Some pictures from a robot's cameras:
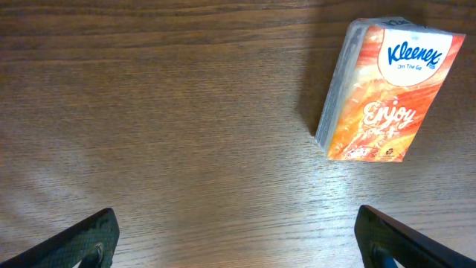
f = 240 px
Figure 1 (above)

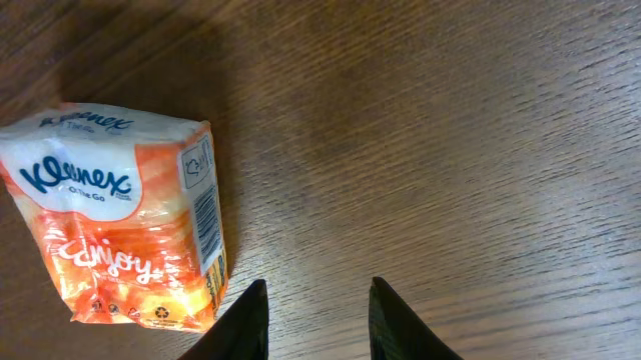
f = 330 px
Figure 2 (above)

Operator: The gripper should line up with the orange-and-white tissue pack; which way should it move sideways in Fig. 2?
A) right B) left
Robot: B
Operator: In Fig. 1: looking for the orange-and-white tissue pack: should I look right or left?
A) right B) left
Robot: A
